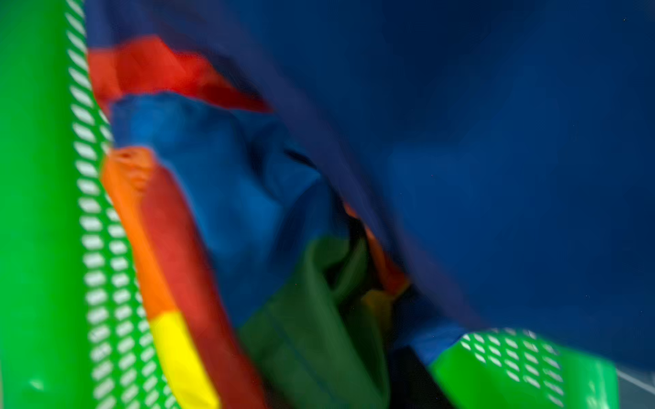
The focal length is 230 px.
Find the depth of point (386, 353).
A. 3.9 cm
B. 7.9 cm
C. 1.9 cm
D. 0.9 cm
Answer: B. 7.9 cm
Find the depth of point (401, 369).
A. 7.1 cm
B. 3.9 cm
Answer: A. 7.1 cm
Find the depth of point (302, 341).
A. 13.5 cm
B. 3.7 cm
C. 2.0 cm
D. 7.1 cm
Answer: D. 7.1 cm
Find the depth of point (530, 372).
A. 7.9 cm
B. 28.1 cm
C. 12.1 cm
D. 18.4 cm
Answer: D. 18.4 cm
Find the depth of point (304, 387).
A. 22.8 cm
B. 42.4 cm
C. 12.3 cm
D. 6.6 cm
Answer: D. 6.6 cm
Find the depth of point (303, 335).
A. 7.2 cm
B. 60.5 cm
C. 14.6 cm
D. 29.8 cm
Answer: A. 7.2 cm
